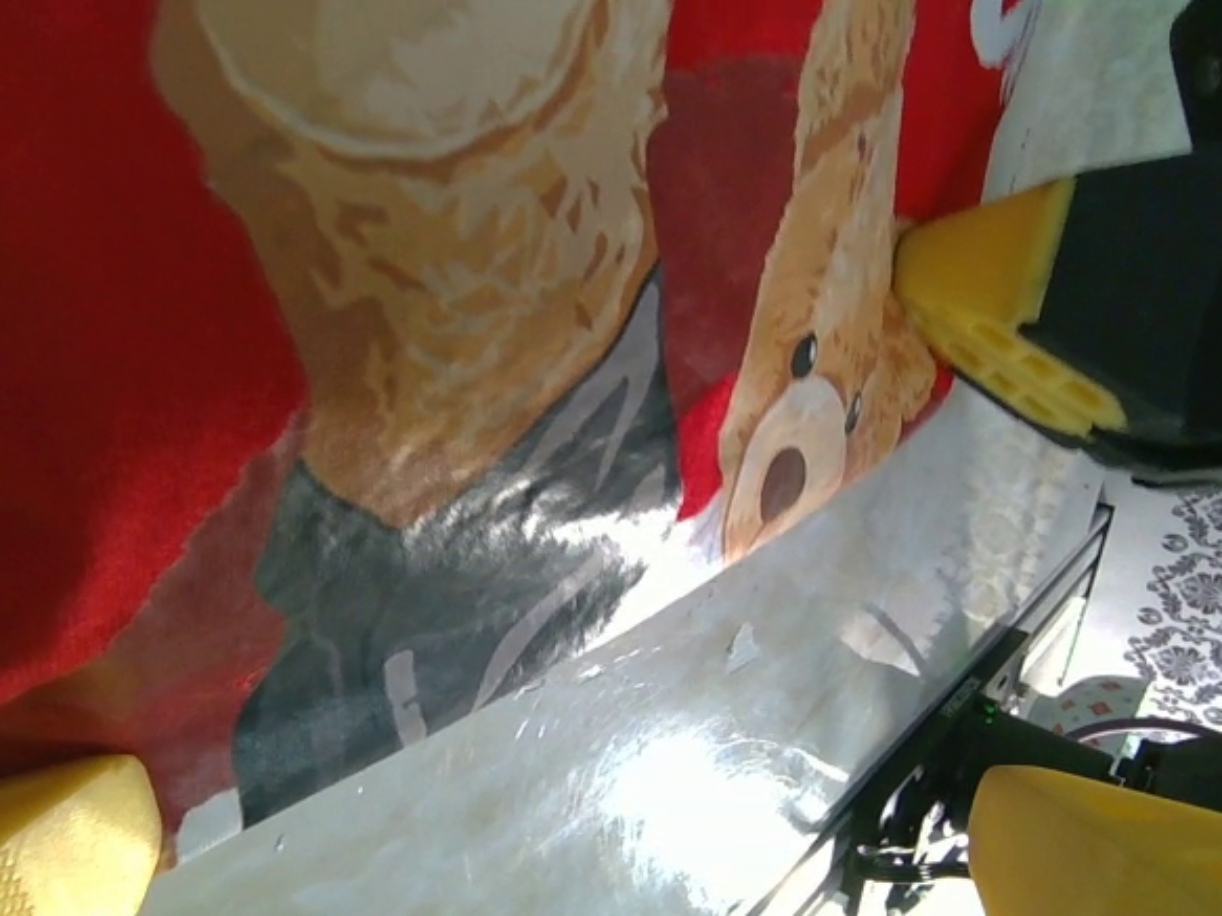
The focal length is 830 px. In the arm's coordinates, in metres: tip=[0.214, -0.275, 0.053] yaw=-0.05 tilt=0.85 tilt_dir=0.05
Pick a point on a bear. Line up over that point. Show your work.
Bear: at (818, 395)
Going straight down, the gripper lands at: (367, 683)
Gap right in the image ≈ 0.112 m
Gap up in the image ≈ 0.023 m
Image right, in the arm's axes = (cos(yaw), sin(yaw)) = (cos(-0.05), sin(-0.05)) = (0.999, -0.050)
Image up, in the arm's axes = (-sin(yaw), cos(yaw)) = (0.050, 0.999)
Move = gap right × image right + gap up × image up = 0.112 × (0.999, -0.050) + 0.023 × (0.050, 0.999) = (0.113, 0.017) m
Goal = tip + move = (0.214, -0.275) + (0.113, 0.017) = (0.327, -0.258) m
Distance to move = √(0.113² + 0.017²) = 0.114 m
Already lined up (within 0.02 m)? 0.114 ≥ 0.02, so no
